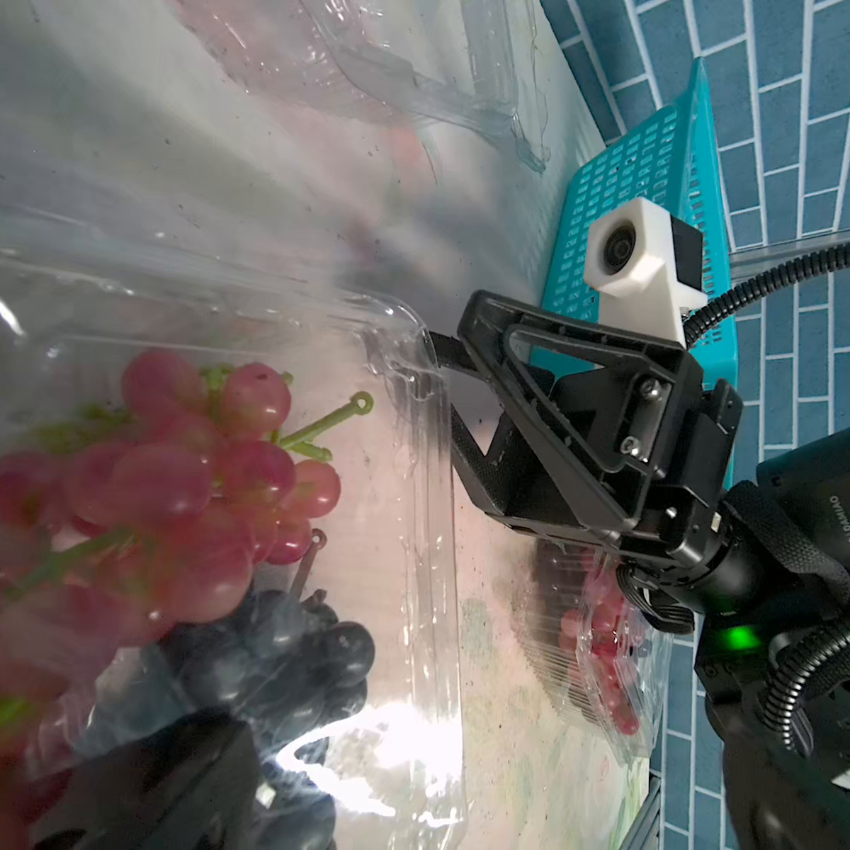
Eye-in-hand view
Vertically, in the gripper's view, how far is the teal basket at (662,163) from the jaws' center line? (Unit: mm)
up 106 mm
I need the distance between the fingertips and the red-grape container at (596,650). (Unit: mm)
approximately 222 mm
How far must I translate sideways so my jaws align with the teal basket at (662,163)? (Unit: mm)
right 114 mm
